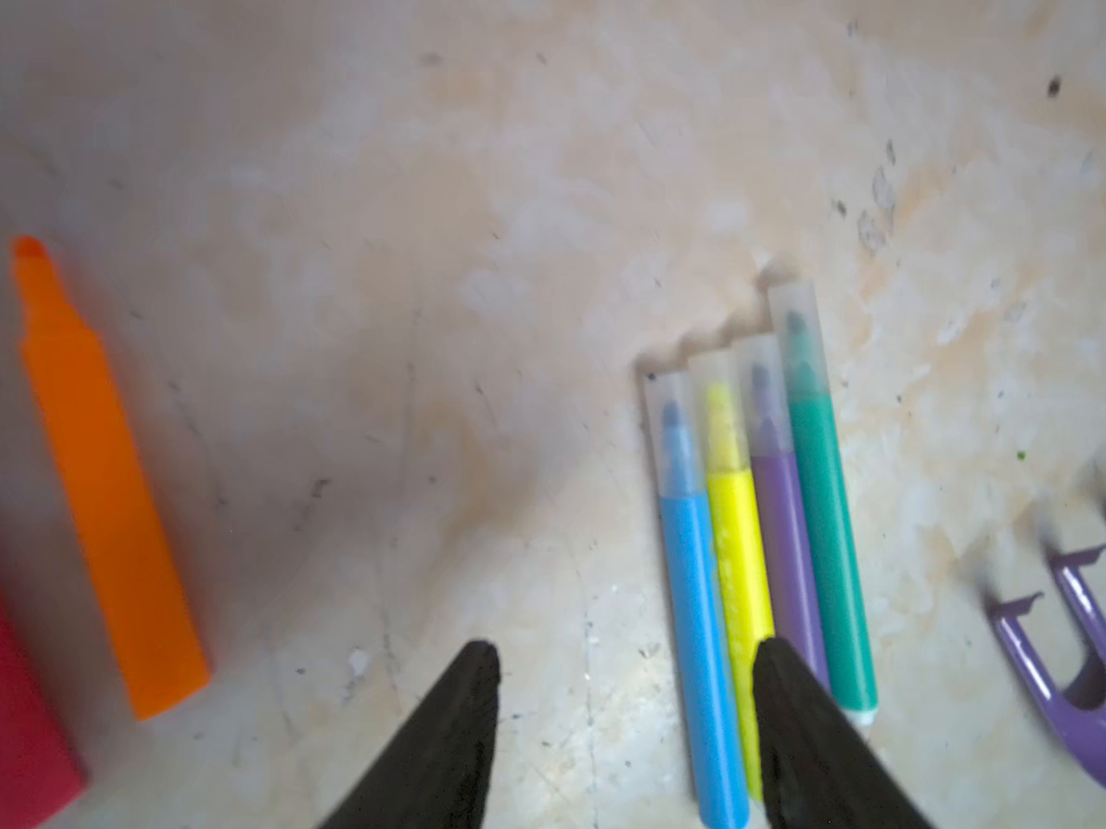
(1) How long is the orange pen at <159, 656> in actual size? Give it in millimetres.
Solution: 120
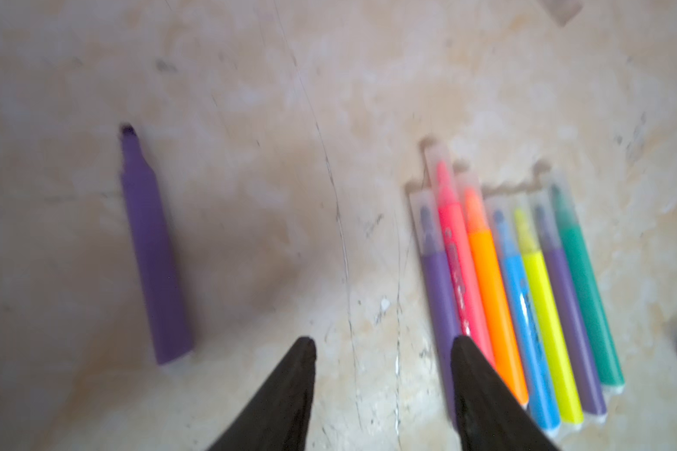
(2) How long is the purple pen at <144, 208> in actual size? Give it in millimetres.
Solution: 117
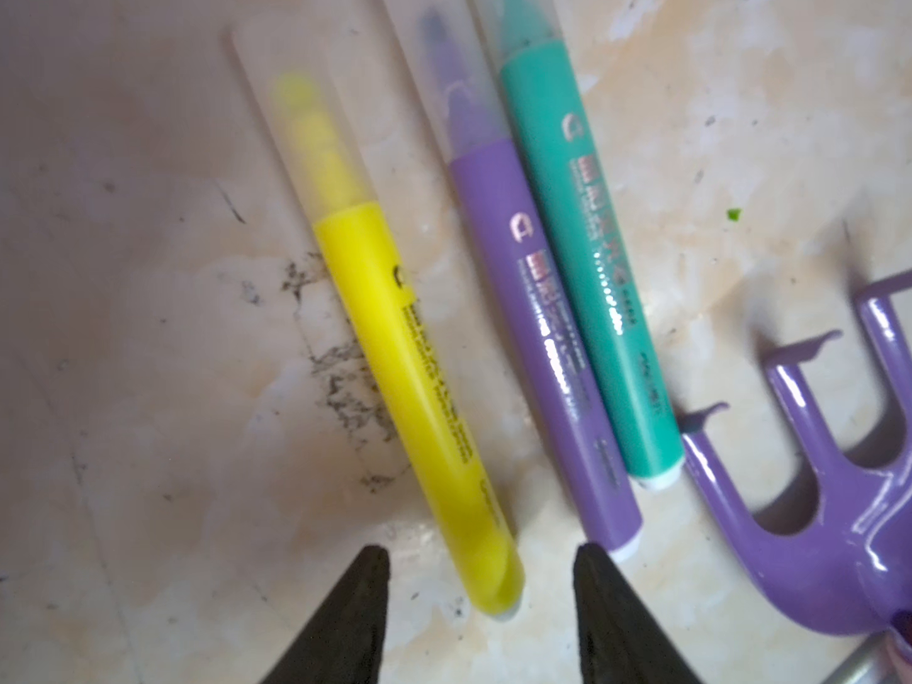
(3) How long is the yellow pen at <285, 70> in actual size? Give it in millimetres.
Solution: 137
